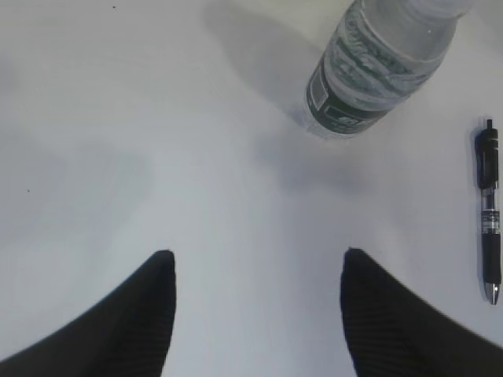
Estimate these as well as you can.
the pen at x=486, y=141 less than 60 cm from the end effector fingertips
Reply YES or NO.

YES.

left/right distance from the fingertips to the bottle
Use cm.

6.1 right

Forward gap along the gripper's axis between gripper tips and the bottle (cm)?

8.9

